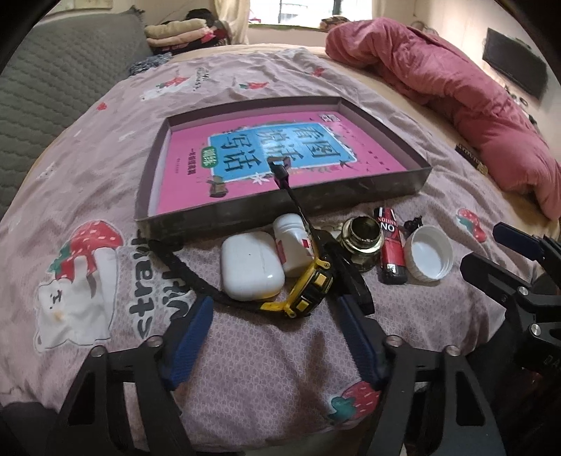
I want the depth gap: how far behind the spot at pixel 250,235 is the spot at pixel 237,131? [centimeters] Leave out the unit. 10.7
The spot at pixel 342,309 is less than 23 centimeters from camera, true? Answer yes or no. Yes
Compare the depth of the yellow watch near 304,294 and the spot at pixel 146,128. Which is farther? spot at pixel 146,128
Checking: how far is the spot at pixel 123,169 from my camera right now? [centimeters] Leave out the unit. 22.7
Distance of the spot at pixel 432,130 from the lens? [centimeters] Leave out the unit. 38.7
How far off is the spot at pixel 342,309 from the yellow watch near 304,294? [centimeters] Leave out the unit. 2.5
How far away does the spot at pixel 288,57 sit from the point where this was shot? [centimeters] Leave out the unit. 62.4
